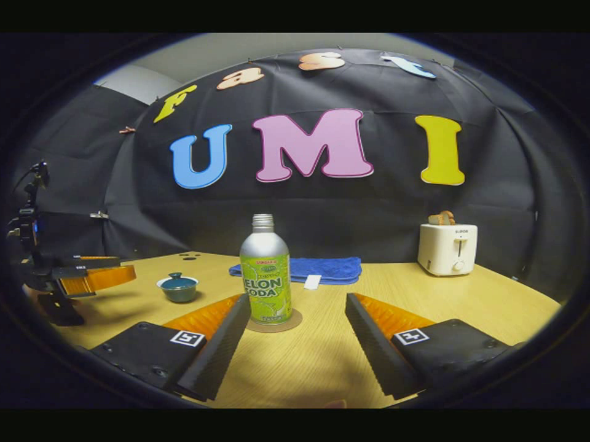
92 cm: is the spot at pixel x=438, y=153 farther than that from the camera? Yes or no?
No.

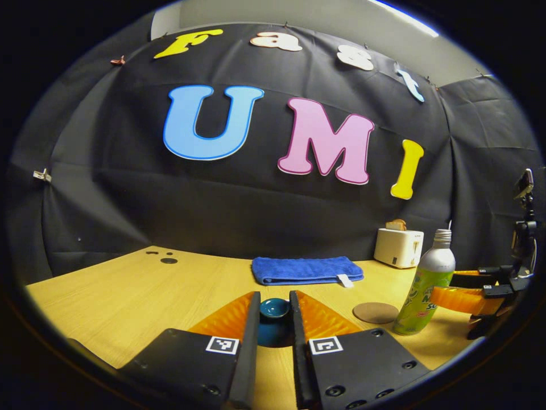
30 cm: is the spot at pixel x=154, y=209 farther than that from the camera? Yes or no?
Yes.

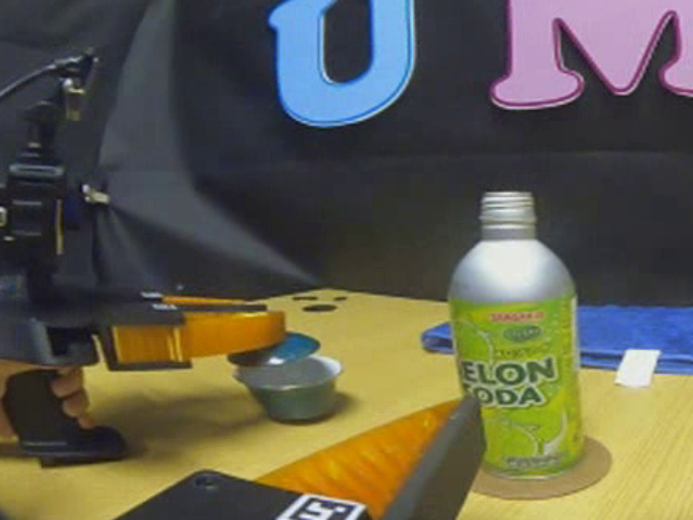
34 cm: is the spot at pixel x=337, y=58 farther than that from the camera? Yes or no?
Yes.

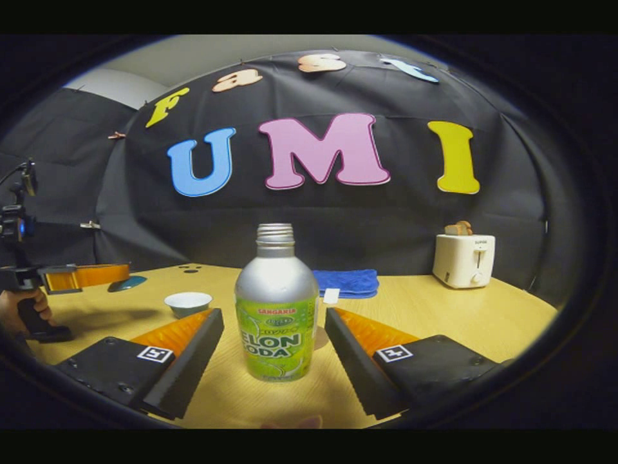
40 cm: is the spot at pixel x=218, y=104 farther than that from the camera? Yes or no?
Yes.

